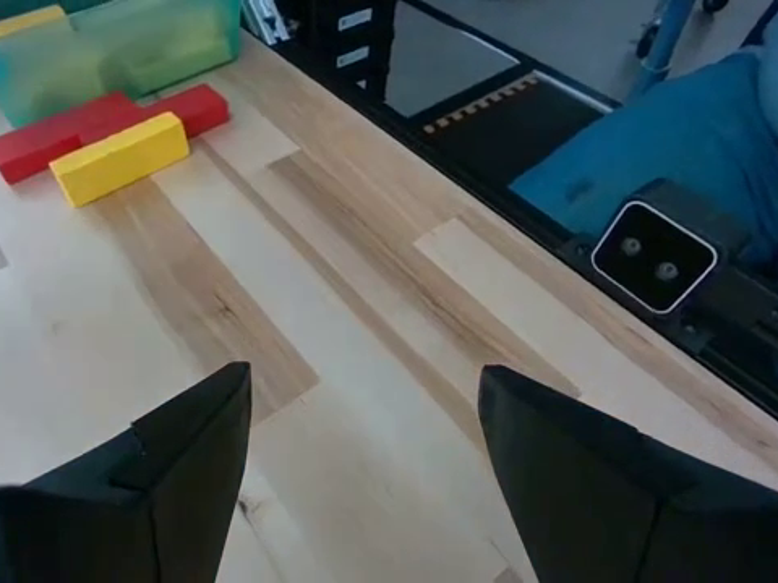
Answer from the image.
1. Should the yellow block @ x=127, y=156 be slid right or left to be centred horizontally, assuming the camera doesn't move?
right
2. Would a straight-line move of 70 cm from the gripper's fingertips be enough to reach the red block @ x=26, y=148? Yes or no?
yes
